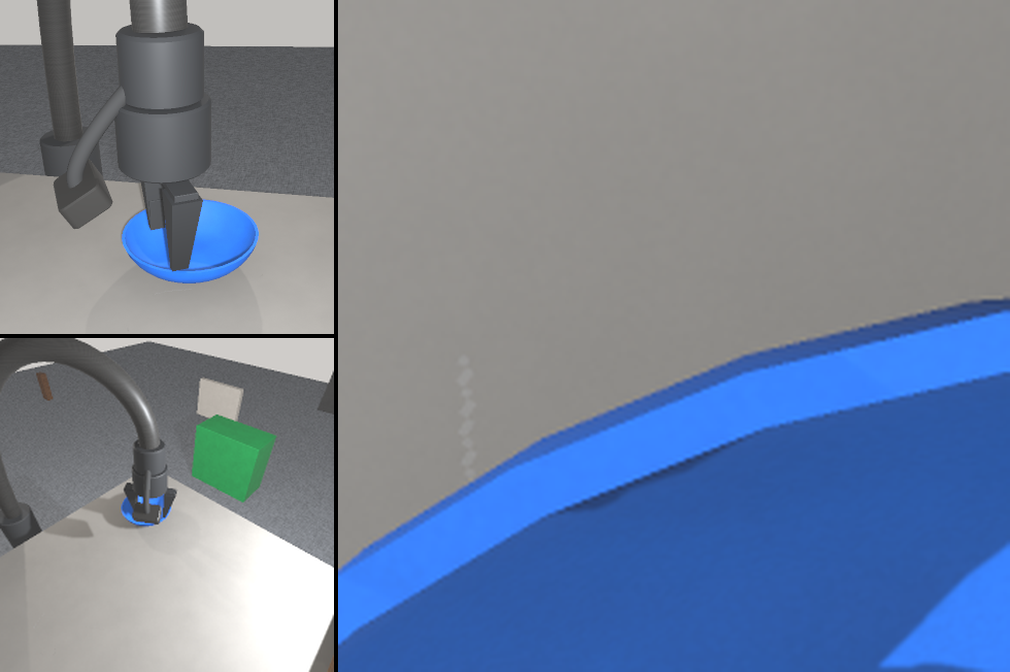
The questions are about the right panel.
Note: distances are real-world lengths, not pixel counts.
* **dist the spot at <636, 112> to the spot at <346, 12>:** 1.9cm
* **the spot at <346, 12> distance to camera:** 10.3cm
* **the spot at <776, 198> camera distance:** 11.0cm
* **range to the spot at <636, 112>:** 10.7cm
* **the spot at <794, 29> depth estimate:** 10.5cm
